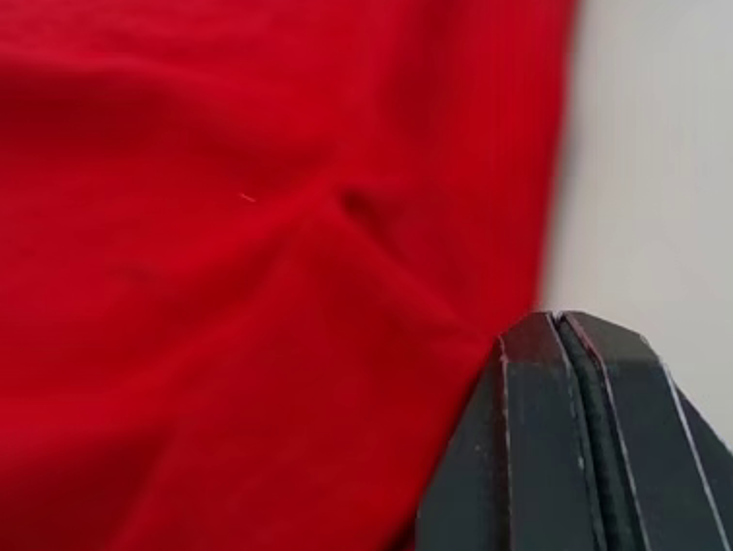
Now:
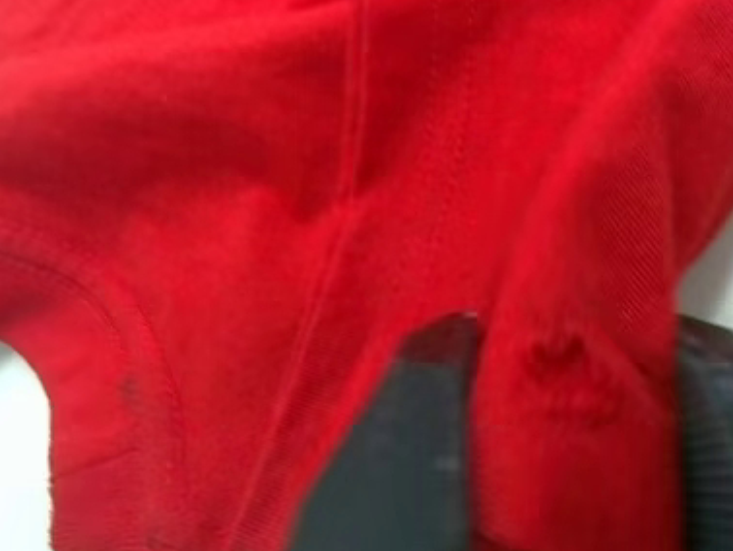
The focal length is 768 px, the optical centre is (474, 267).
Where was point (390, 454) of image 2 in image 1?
moved
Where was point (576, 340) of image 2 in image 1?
moved
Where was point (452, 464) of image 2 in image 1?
moved
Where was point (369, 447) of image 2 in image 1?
moved
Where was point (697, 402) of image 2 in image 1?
on the gripper
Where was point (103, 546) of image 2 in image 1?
out of view
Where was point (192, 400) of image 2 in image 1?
out of view
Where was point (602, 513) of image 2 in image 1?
out of view
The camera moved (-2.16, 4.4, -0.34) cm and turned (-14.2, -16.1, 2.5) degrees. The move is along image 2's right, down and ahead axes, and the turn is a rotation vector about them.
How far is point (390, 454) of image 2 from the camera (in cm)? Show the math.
Match in image 1: it moved, so can't triangulate
Depth ≈ 6.2 cm
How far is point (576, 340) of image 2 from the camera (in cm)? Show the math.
Match in image 1: it moved, so can't triangulate
Depth ≈ 7.2 cm
